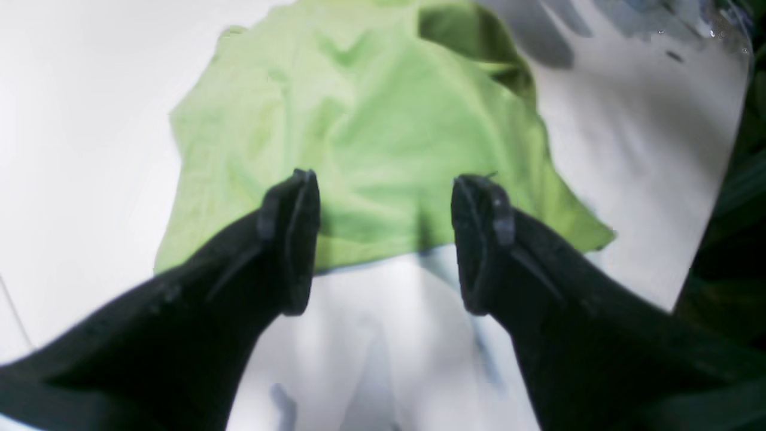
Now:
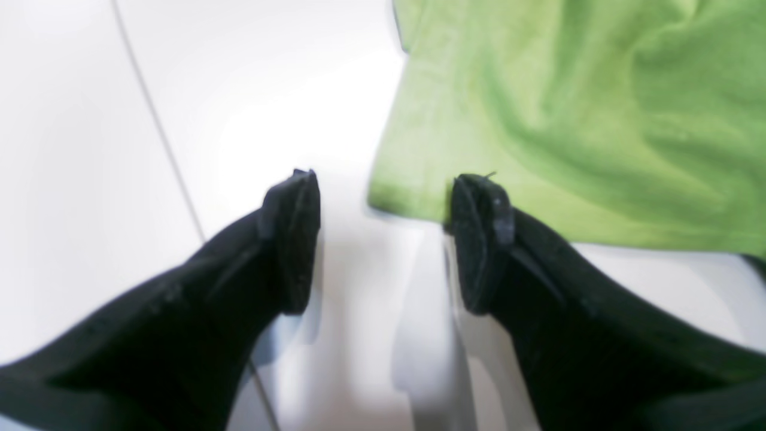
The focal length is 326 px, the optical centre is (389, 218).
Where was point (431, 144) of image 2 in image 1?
[207, 223]
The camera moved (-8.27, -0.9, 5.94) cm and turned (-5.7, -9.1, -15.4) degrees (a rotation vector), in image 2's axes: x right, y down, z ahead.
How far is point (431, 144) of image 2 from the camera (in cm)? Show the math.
In image 1: (207, 223)
Lens distortion: small
Corrected for the turn = (207, 223) rotated by (5.7, 9.1, 15.4) degrees = (277, 153)
Parallax in x = 277 - 431 = -154 px
Pixels from centre = 277 - 389 = -112 px
Depth = (focal length × move right - pixels from centre × move ahead) / parallax = (326 × (-8.27) - (-112) × 5.94) / (-154) = (-2696.02 - (-665.28)) / (-154) = -2030.74 / (-154) = 13.2 cm
